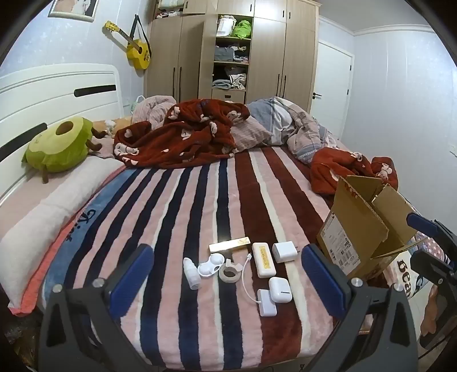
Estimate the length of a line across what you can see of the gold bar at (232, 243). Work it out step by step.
Physical span ≈ 8.9 cm
Edges: (209, 249), (250, 240)
Apparent span = √((250 − 209)² + (249 − 240)²) = 42 px
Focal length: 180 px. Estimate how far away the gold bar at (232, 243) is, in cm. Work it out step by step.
Depth = focal length × physical span ÷ apparent span = 180 × 8.9 ÷ 42 = 38.1 cm
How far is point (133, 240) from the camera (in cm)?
35.7
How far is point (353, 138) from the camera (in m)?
2.313
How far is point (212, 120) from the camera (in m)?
0.773
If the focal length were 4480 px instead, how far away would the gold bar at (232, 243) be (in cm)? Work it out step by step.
Depth = focal length × physical span ÷ apparent span = 4480 × 8.9 ÷ 42 = 949.3 cm
